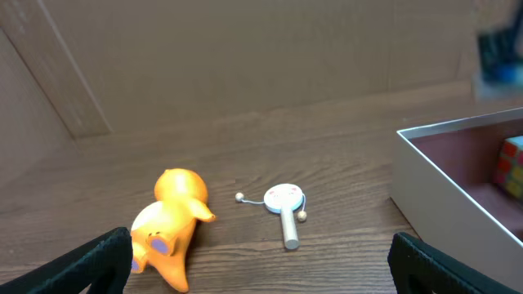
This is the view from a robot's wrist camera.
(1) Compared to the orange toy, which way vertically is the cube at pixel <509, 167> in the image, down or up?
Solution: up
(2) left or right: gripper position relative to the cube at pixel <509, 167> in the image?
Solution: left
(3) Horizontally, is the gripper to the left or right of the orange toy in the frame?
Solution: right
